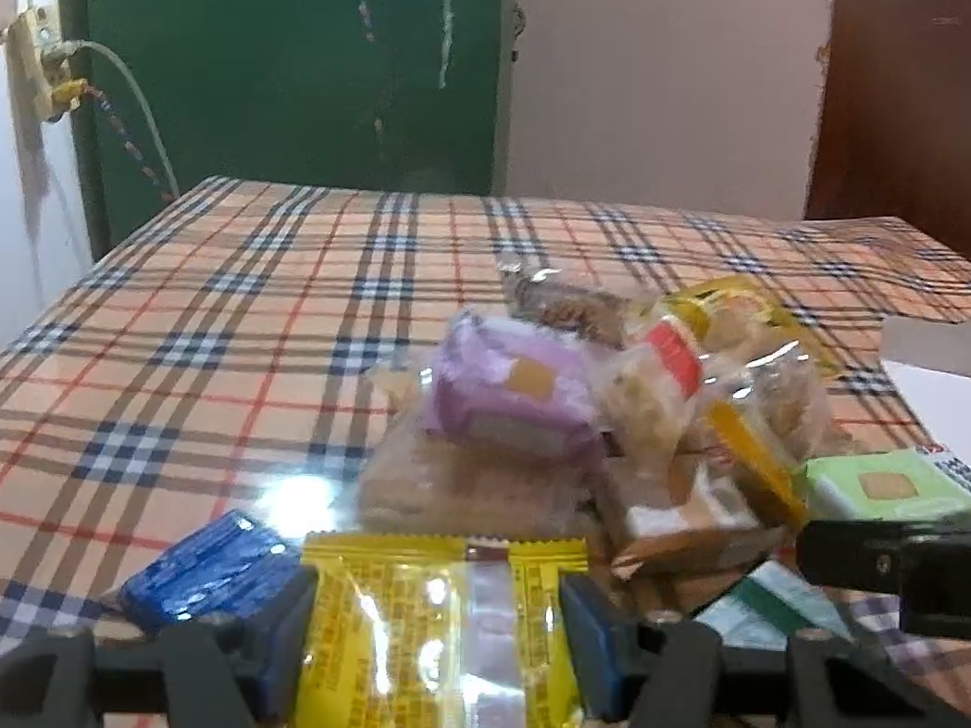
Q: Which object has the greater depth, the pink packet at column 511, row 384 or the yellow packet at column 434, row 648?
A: The pink packet
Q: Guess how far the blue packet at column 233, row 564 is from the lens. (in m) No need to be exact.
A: Approximately 0.19 metres
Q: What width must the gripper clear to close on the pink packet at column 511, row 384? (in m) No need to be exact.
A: Approximately 0.05 metres
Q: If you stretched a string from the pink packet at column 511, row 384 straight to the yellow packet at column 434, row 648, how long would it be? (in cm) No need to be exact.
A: Approximately 10 centimetres
